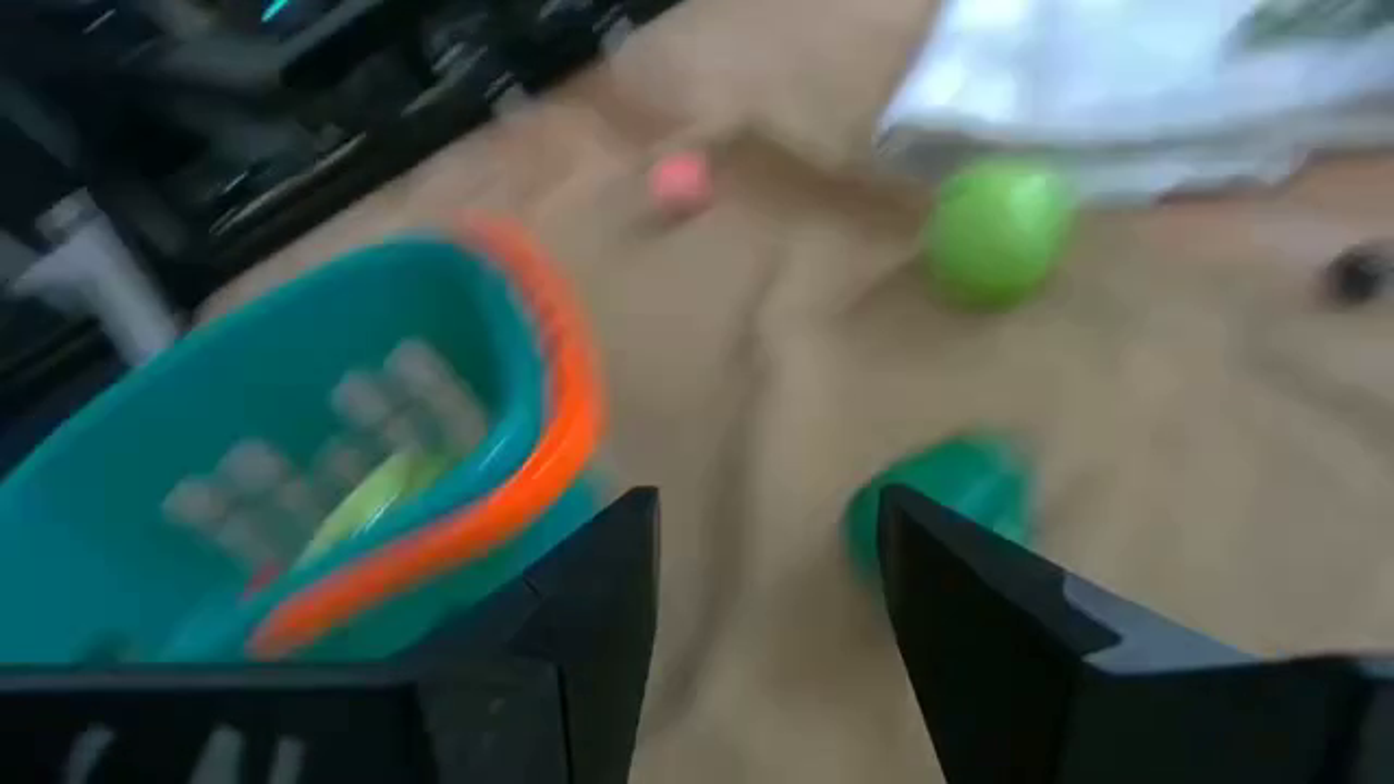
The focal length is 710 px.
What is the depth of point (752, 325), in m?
0.31
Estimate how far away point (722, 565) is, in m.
0.24
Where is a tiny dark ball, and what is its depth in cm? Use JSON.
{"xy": [1362, 268], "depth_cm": 21.3}
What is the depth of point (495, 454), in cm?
17.1
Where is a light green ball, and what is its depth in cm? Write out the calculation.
Pixel: (998, 225)
Opposite edges: (967, 304), (1025, 161)
Span in pixels = √((1025 - 967)² + (304 - 161)²) = 154 px
Actual span ≈ 5.6 cm
Distance = focal length · actual span / span in pixels = 710 · 5.6 / 154 = 25.8 cm
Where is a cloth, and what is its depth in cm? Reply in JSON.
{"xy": [1188, 388], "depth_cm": 21.8}
